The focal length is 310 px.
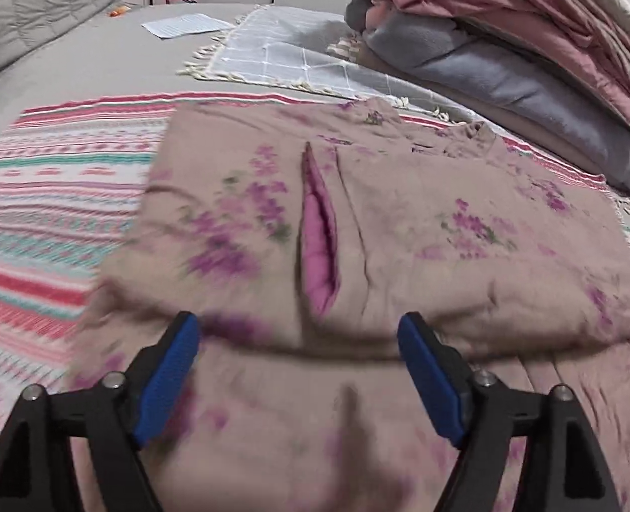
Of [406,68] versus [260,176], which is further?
[406,68]

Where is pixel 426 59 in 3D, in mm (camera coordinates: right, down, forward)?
(192, -325, 414)

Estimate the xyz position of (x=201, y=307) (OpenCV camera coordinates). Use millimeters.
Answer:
(-57, 27, 147)

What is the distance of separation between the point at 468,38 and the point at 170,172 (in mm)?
536

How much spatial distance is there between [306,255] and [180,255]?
70 mm

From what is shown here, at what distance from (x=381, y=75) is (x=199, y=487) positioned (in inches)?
22.39

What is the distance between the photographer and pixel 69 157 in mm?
254

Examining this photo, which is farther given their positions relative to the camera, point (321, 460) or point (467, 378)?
point (321, 460)

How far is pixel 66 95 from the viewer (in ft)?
1.088

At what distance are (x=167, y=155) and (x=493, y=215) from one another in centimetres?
26.4

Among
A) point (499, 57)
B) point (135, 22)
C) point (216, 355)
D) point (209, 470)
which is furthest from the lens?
point (135, 22)

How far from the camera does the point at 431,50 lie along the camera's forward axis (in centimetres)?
40.1

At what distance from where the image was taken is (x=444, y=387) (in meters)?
0.079

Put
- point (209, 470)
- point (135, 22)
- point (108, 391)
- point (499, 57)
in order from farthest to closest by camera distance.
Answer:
point (135, 22) → point (499, 57) → point (209, 470) → point (108, 391)

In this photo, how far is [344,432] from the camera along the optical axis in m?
0.146

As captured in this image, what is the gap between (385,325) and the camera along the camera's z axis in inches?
6.21

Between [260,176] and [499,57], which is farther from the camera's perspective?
[499,57]

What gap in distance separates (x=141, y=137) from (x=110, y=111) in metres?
0.101

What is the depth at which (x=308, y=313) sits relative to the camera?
157 millimetres

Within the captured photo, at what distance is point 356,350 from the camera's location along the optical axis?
0.525 feet

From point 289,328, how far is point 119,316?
9.3 cm

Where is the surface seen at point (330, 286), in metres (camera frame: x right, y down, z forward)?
(0.008, 0.016, 0.161)

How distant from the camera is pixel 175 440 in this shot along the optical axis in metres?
0.119
